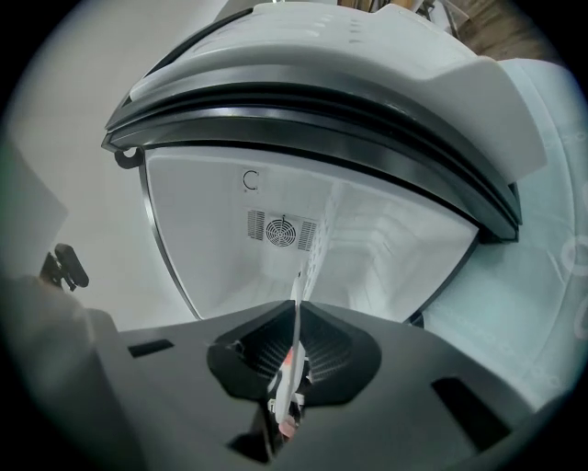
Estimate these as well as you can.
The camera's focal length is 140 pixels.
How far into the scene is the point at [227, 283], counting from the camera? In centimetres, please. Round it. I'd estimate 37 cm.
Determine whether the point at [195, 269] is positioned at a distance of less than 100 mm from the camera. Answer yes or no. No.
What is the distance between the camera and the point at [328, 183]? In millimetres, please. The depth is 282 mm.
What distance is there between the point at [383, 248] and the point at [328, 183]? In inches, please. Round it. Roughly 8 in in a straight line.
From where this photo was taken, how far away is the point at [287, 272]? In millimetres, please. 432 mm, roughly.
